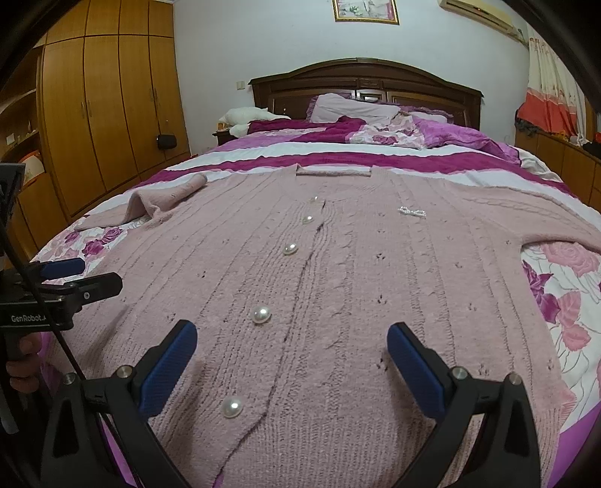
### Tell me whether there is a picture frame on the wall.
Yes, part of a framed picture is visible on the wall above the bed.

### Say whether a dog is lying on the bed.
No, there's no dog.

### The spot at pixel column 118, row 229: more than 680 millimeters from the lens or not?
No

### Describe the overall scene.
A pale pink knit garment with pearl-like buttons is spread out on a bed with floral, white and purple bedding. The bed has a dark wooden headboard, and tall wooden cabinets stand to the left. Black gripper parts with blue pads are visible in the foreground.

